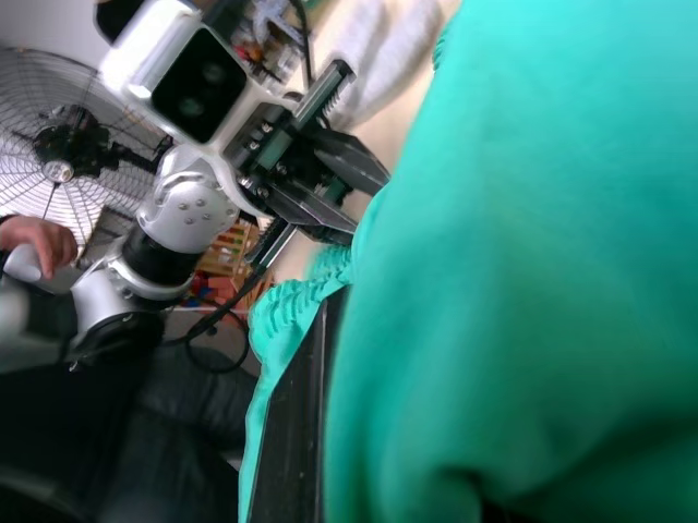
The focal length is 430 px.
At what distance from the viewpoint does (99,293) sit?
0.327 m

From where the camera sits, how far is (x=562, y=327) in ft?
0.256

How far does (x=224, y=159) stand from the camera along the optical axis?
0.675 ft

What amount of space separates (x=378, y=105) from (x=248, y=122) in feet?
0.576

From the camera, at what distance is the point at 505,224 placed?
7.3 cm

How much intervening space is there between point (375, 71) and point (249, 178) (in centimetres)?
22.1

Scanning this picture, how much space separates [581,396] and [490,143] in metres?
0.047

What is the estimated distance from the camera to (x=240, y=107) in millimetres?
195

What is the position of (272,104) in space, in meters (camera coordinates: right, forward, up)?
(-0.037, 0.203, 0.073)

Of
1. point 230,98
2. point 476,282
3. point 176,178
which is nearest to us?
point 476,282

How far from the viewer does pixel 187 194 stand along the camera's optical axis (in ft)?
0.908

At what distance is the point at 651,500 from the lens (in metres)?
0.081

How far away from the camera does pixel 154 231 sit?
0.295 metres

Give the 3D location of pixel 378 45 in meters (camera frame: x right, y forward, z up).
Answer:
(0.028, 0.395, 0.198)

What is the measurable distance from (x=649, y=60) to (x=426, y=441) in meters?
0.090

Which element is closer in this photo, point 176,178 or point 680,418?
point 680,418

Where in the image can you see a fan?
[60,142]

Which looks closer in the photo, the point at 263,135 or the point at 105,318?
the point at 263,135
